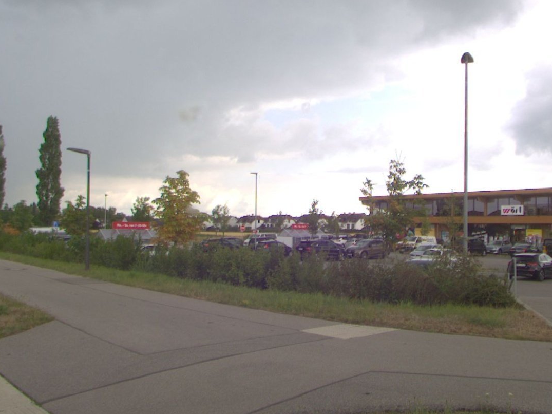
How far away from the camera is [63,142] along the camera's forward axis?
77539mm

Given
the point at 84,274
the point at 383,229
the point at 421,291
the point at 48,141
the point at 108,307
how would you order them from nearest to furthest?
the point at 108,307, the point at 421,291, the point at 383,229, the point at 84,274, the point at 48,141

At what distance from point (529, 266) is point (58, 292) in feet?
76.6

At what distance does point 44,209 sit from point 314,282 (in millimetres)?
70786

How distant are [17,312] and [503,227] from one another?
7519 cm

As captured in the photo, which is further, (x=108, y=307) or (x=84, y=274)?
(x=84, y=274)

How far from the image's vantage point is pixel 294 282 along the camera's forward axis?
15934 millimetres

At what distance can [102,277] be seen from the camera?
50.6 feet

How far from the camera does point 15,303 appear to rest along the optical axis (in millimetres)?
9486

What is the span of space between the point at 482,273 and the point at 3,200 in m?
74.2

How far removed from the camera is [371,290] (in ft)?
39.1

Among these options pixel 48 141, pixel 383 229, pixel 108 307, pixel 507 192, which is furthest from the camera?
pixel 48 141

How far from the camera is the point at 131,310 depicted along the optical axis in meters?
8.79

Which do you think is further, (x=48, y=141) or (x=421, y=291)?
(x=48, y=141)

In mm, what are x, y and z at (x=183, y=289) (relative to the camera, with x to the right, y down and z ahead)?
(-2143, 1861, 11929)

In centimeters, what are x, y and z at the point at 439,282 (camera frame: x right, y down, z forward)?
(378, 168, 1140)

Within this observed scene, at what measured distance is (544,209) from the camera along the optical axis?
68926 millimetres

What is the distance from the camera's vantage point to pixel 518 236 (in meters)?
71.9

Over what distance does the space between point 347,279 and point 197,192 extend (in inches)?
585

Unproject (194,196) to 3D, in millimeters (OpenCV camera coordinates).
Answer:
(-3900, -459, 24680)

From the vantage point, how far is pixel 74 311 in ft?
28.4

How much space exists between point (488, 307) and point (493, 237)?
2474 inches

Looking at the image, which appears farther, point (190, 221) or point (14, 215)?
point (14, 215)
